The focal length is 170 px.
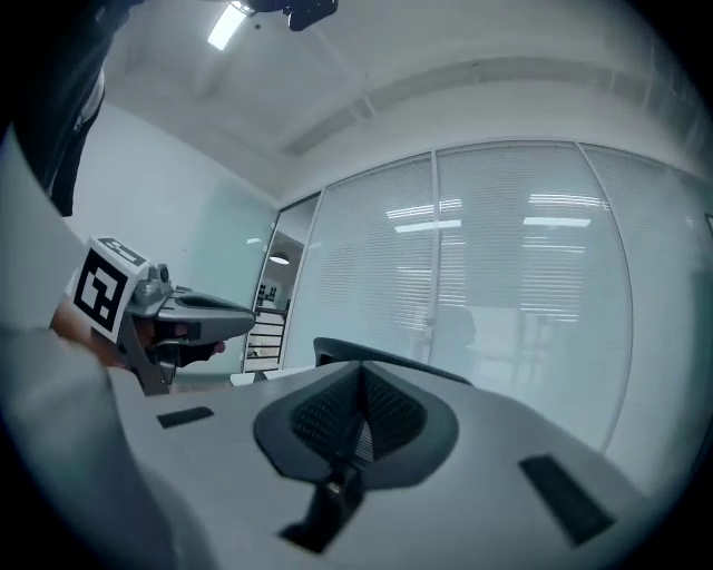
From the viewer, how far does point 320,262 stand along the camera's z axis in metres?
1.353

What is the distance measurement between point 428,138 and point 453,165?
0.448m

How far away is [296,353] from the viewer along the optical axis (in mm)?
1242

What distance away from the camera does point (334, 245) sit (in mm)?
1316

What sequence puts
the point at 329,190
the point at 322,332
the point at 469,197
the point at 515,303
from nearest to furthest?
the point at 515,303 < the point at 469,197 < the point at 322,332 < the point at 329,190

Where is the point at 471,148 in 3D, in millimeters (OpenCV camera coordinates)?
(787, -934, 851)

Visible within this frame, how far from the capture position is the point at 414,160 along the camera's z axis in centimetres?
110.3

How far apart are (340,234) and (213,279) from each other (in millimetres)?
1611

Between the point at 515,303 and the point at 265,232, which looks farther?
the point at 265,232

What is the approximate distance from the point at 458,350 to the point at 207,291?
2.375 metres

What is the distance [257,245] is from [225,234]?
43.5cm

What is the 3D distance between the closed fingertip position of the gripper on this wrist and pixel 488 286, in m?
0.847

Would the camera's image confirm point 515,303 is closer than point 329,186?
Yes

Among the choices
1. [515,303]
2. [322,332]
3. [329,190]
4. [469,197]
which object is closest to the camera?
[515,303]

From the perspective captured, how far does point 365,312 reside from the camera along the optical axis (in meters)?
1.007

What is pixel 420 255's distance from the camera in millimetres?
911

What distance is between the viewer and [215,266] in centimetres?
161.4

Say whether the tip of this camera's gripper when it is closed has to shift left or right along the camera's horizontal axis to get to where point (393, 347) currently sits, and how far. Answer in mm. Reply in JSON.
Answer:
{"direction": "right", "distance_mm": 195}

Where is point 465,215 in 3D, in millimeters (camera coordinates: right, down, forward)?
(598, -377, 817)

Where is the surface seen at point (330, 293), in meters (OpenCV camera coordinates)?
(-0.207, 0.080, 1.206)

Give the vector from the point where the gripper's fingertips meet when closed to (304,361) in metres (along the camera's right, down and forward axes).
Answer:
(-0.405, 0.549, 1.072)

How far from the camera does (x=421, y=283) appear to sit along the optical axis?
869 mm

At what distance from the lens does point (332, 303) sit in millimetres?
1171

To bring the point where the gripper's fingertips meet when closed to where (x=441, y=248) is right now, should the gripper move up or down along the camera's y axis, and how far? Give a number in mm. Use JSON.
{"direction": "up", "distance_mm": 236}

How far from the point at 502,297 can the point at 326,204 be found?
1575 millimetres

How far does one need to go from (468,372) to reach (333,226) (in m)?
1.370

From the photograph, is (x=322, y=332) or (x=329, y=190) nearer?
(x=322, y=332)
